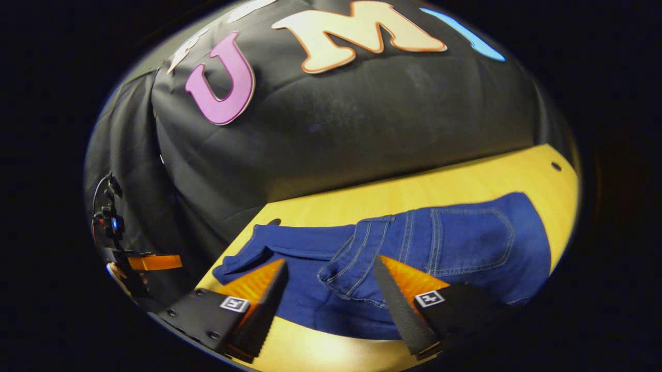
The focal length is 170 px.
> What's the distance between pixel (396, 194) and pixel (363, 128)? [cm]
18.8 cm
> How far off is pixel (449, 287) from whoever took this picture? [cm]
6.0 cm
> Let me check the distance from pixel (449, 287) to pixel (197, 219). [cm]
106.1 cm
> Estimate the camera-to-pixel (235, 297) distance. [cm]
6.4 cm
